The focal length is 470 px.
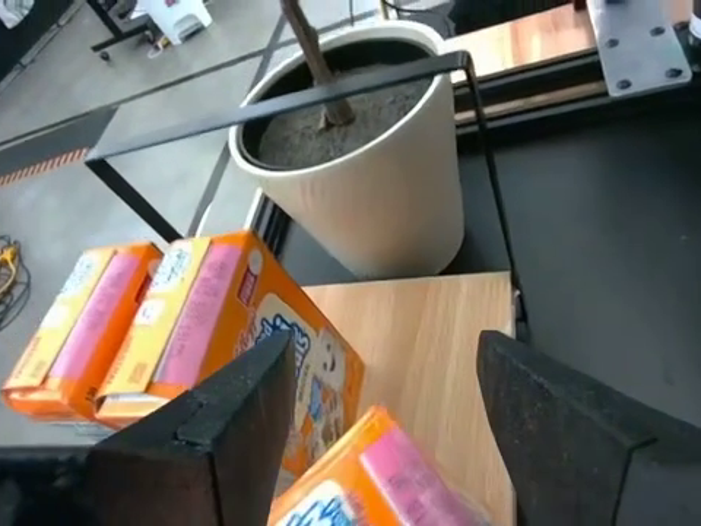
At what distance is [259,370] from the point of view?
0.267ft

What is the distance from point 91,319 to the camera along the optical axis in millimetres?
180

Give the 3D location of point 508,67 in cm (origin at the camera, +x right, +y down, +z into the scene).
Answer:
(14.5, -17.8, 43.4)

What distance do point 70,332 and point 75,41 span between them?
5.554m

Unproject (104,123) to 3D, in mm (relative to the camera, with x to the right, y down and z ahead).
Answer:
(-1636, -928, 3111)

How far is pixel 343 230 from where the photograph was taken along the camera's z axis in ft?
0.894

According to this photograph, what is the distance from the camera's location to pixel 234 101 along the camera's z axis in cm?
254.2

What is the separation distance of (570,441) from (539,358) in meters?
0.021

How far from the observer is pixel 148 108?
296.0 cm

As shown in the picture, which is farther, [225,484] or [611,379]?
[611,379]

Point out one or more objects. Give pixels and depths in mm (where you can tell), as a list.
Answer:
- orange cereal box (370, 475)
- light-wood shelf (435, 329): 262 mm

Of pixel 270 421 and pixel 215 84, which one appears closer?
pixel 270 421

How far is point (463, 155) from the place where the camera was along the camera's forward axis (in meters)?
0.394

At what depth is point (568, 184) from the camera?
0.336 meters

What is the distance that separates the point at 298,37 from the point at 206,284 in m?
0.142

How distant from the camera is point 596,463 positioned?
0.210 ft

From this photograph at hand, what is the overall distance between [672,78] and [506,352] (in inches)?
13.34
